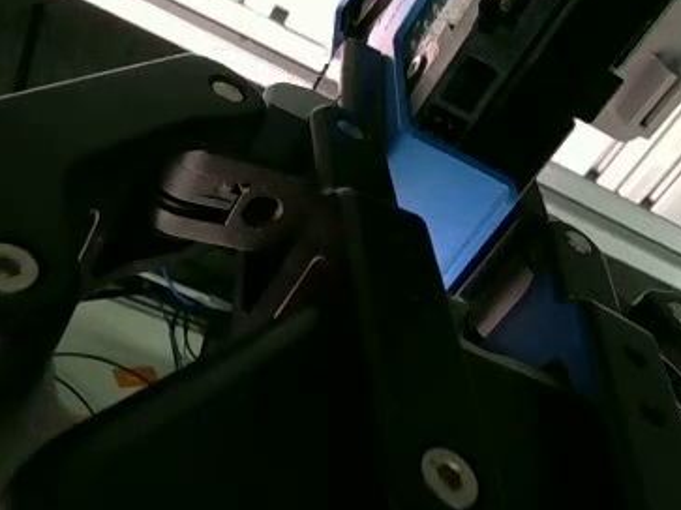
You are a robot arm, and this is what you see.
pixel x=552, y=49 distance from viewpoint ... 0.119 m
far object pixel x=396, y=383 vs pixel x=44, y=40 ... pixel x=44, y=40
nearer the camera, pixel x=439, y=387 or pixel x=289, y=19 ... pixel x=439, y=387
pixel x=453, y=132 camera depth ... 0.130 m
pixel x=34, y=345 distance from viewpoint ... 0.070 m
